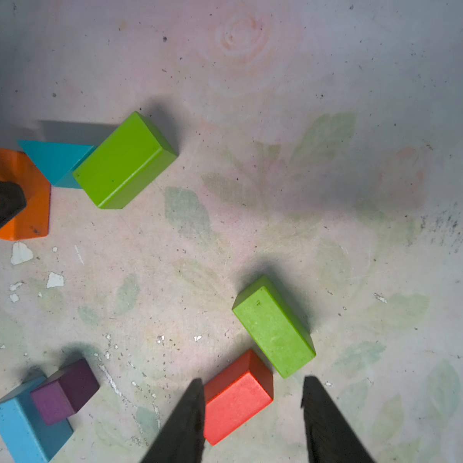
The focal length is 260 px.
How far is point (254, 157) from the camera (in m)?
0.199
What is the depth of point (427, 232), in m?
0.197
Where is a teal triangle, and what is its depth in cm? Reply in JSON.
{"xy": [56, 158], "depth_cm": 17.9}
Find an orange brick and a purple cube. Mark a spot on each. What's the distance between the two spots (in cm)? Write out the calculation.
Orange brick: at (4, 164), depth: about 18.5 cm
Purple cube: at (61, 396), depth: about 20.1 cm
Offset across the image: about 16.5 cm
Depth offset = 20.1 - 18.5 = 1.6 cm
Distance = sqrt(offset across the image^2 + depth offset^2) = sqrt(16.5^2 + 1.6^2) = 16.6 cm
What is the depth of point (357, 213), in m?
0.199
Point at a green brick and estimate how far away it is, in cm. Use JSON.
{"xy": [269, 320], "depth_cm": 18.2}
